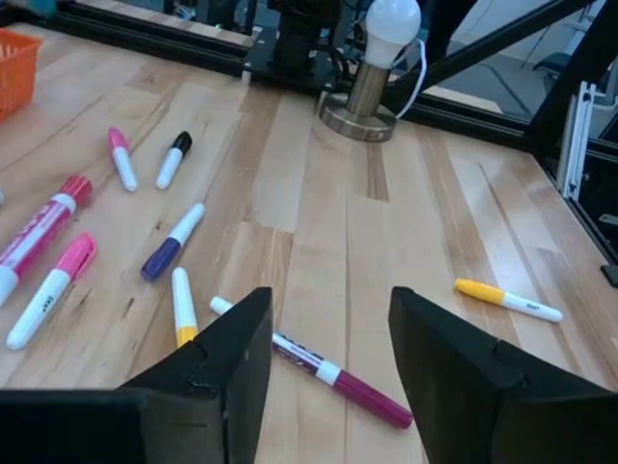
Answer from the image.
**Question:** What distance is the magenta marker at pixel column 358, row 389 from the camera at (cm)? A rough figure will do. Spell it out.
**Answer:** twenty-three centimetres

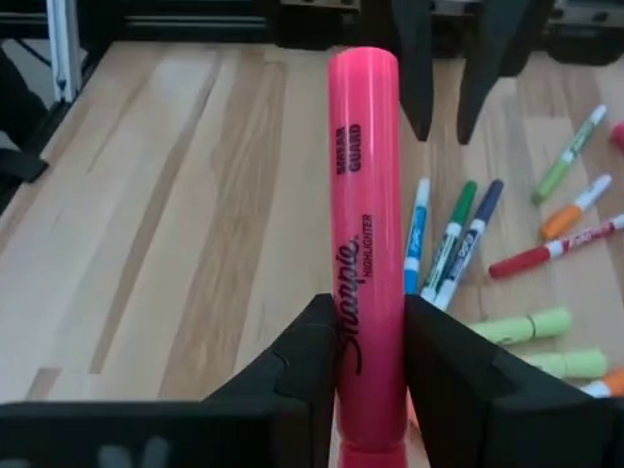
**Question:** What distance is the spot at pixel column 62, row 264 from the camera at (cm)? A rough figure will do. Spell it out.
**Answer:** thirty-four centimetres

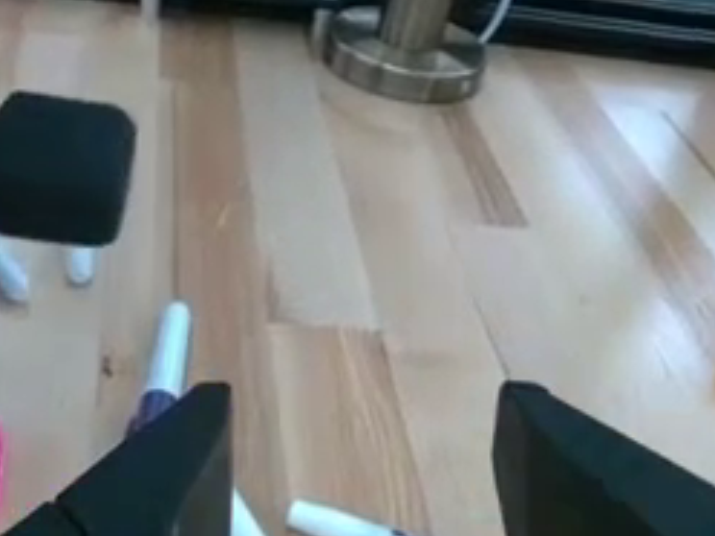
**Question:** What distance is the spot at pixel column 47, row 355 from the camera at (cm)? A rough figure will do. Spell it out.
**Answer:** thirty-one centimetres

